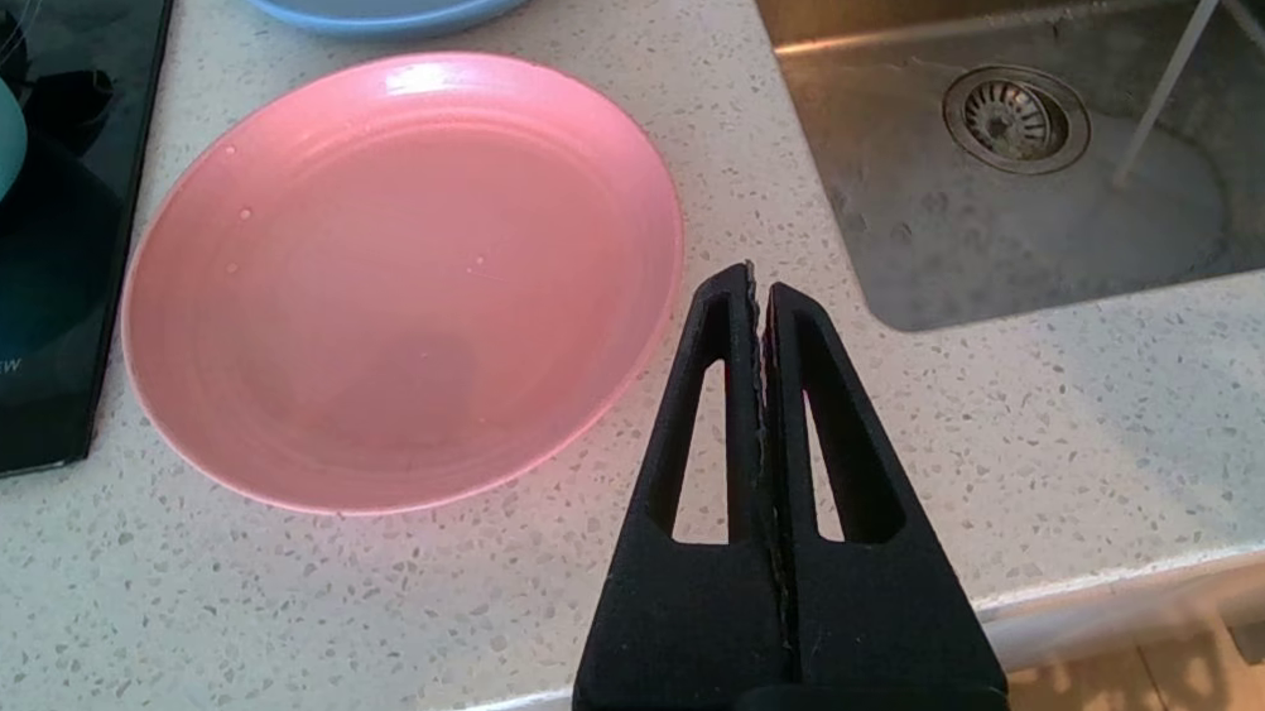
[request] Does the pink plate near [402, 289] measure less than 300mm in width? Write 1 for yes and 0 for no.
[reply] 1
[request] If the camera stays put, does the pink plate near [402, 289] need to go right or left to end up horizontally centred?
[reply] Right
